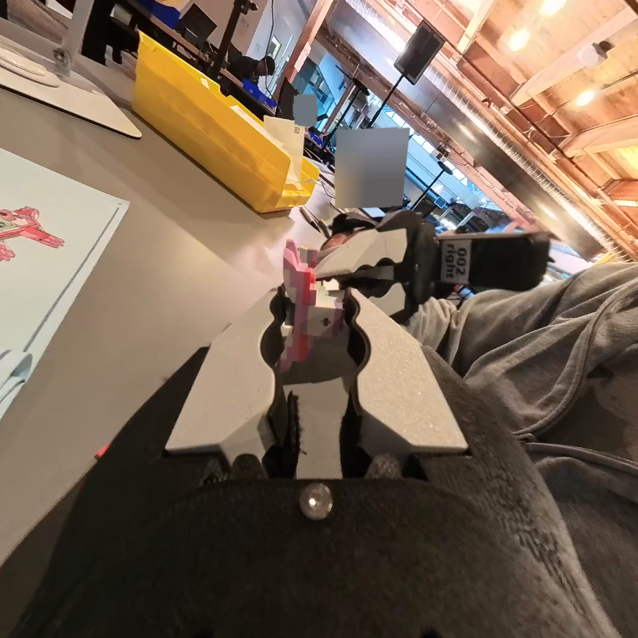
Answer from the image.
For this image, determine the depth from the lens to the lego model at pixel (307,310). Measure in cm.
I'd estimate 12.7 centimetres.
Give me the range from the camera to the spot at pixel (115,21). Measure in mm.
The depth is 1766 millimetres.
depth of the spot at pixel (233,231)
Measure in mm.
Around 350 millimetres.
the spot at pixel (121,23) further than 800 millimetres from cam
Yes
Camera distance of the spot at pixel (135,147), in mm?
About 351 millimetres from the camera.
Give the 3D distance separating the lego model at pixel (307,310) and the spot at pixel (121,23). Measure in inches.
118.0 inches
